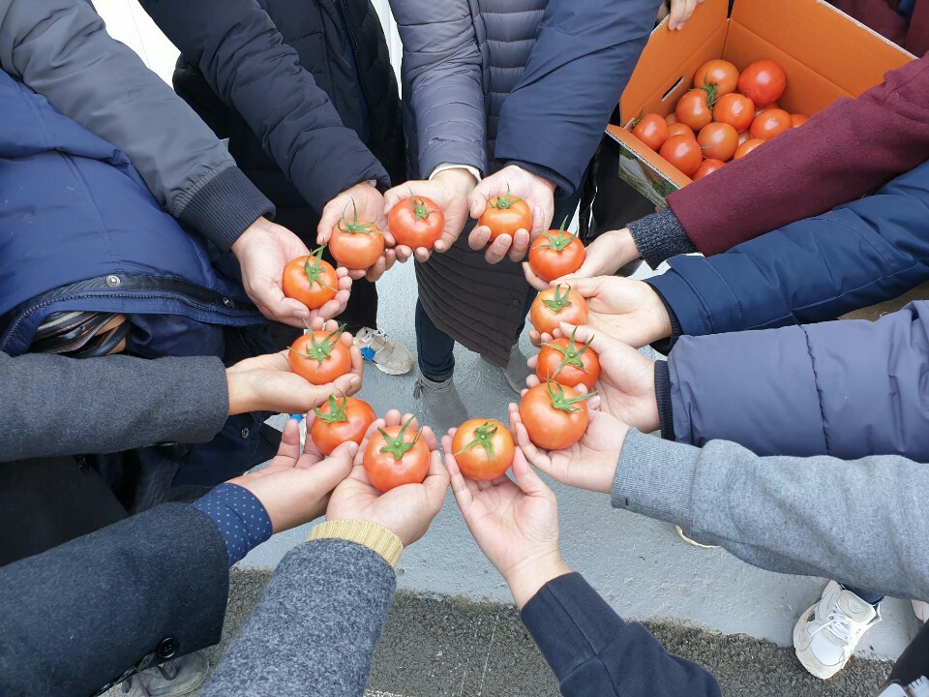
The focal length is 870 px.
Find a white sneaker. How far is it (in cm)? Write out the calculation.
Location: (832, 630)
Edges: (806, 669), (856, 595)
Size in the image = sqrt((856 - 806)^2 + (669 - 595)^2) = 89 px
Physical size ≈ 20.0 cm
Distance = focal length * physical size / size in the image = 870 * 20.0 / 89 = 195.5 cm
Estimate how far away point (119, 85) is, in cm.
159.3
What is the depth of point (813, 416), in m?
1.399
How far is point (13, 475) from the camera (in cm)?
142.5
